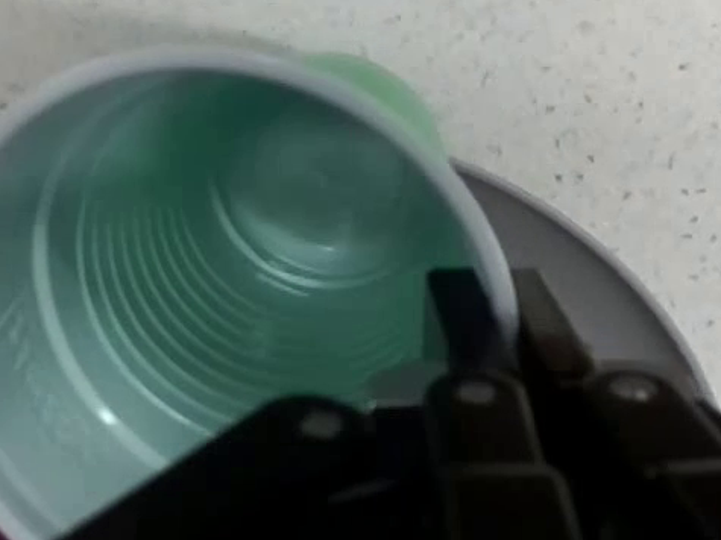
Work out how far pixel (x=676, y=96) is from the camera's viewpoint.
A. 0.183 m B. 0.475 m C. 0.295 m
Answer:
C
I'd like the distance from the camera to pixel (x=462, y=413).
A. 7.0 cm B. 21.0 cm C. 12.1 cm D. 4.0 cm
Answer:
C
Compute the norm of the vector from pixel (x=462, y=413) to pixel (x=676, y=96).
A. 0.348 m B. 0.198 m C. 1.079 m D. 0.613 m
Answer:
B
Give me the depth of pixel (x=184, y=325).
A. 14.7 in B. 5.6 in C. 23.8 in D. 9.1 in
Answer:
D
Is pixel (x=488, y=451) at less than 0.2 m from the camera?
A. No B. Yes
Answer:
B
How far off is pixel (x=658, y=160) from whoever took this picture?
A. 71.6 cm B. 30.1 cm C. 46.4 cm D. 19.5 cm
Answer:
B
